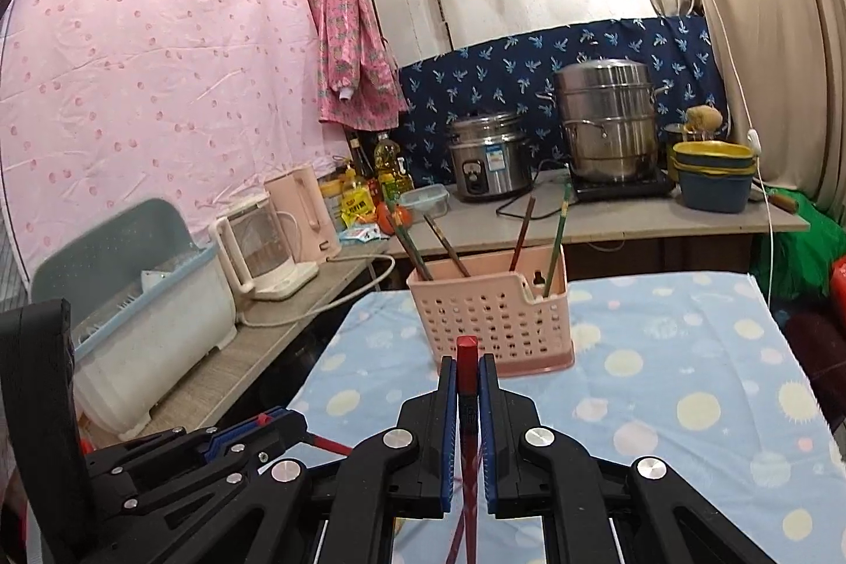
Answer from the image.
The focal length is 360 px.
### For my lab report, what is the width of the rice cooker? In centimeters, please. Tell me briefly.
The rice cooker: about 23.6 centimeters.

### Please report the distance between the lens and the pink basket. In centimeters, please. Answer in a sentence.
It's roughly 42.4 centimeters from the lens.

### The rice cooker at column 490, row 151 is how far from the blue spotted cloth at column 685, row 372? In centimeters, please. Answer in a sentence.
I'd say 82.2 centimeters.

